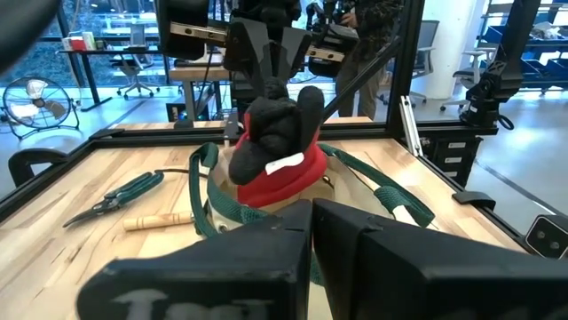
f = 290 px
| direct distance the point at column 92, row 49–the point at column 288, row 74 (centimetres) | 422.9 |
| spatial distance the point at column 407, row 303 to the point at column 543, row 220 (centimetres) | 42.5 |
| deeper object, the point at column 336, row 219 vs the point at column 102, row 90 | point at column 102, row 90 |
